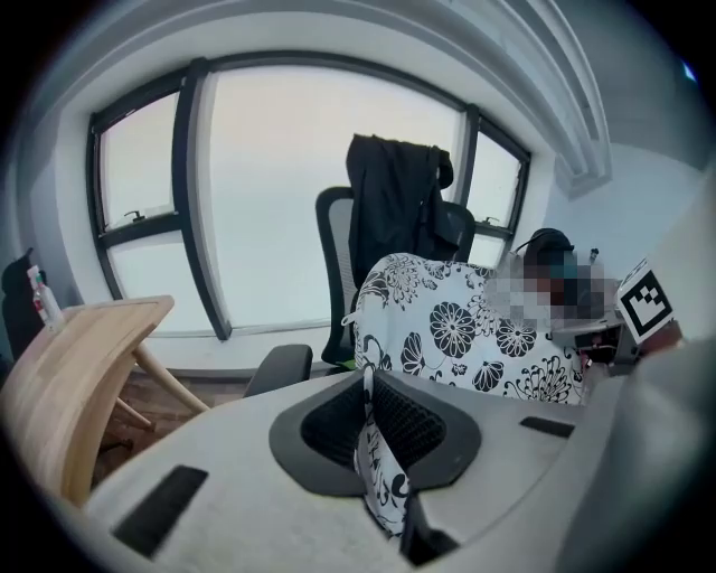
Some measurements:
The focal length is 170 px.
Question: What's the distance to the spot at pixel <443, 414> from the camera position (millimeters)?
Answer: 61 millimeters

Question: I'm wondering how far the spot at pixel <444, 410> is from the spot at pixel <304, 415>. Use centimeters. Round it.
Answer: 6 centimeters

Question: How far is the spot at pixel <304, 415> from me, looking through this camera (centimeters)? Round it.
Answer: 6 centimeters

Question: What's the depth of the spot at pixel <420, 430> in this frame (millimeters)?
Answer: 66 millimeters

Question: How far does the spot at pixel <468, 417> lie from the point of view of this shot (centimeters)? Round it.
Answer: 6 centimeters

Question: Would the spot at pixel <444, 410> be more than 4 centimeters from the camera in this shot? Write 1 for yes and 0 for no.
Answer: 1

